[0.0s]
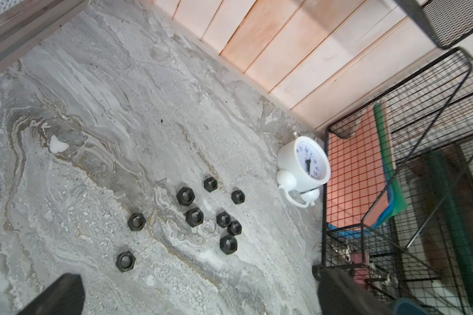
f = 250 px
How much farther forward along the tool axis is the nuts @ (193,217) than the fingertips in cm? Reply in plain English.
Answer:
The nuts @ (193,217) are 18.5 centimetres ahead.
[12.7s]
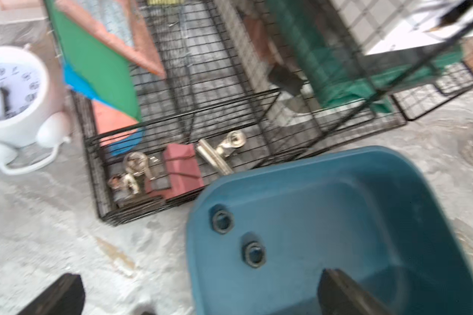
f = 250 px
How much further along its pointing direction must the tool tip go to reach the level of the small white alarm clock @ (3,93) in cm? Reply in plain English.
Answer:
It's 16.7 centimetres.
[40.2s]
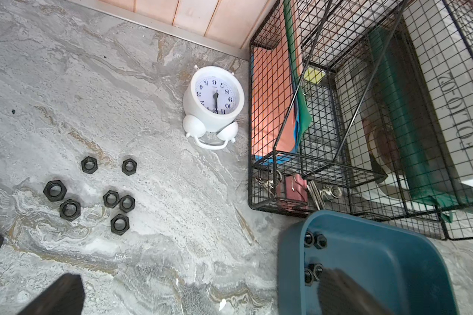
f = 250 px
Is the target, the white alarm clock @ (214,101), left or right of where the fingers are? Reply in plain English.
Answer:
Right, I think.
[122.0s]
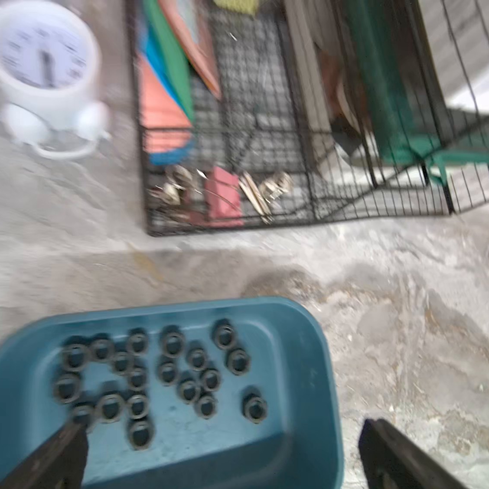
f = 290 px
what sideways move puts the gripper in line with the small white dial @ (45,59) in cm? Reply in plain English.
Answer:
Maybe 15.1 centimetres left.
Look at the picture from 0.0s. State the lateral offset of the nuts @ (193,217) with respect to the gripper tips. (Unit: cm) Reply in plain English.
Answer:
For the nuts @ (193,217): 1.0 centimetres left.
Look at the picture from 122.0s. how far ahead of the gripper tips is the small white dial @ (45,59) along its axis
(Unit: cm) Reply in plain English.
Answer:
About 23.2 centimetres, forward only.
